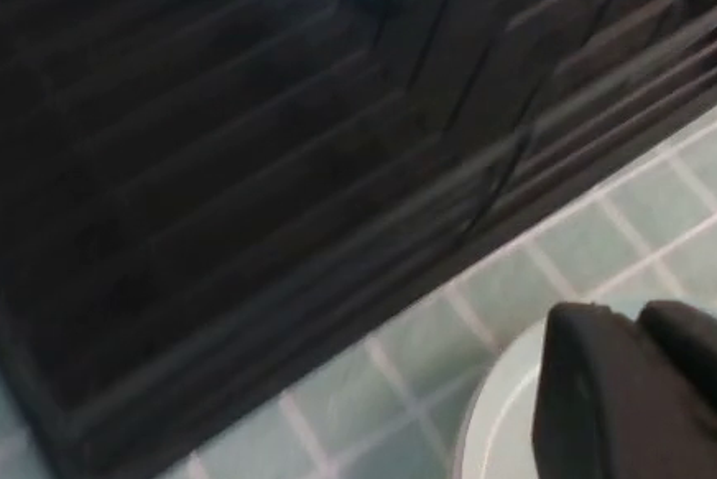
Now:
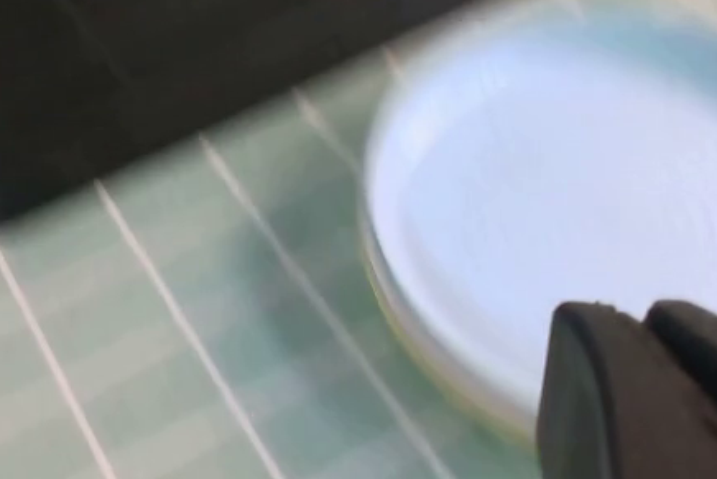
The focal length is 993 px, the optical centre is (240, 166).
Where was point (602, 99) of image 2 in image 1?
hidden
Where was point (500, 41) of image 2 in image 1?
hidden
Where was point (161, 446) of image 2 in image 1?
out of view
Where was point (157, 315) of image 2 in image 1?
out of view
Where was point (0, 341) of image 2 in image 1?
out of view
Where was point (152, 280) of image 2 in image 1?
out of view
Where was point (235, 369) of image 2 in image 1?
out of view
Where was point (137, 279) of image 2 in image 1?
out of view
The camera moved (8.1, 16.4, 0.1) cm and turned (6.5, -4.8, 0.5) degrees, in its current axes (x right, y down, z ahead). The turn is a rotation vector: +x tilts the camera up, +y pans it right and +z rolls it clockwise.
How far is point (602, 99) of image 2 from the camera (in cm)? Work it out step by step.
Match in image 1: hidden, so can't triangulate
Depth by eye ≈ 39.5 cm
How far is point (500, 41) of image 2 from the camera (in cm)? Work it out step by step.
Match in image 1: hidden, so can't triangulate
Depth by eye ≈ 39.6 cm
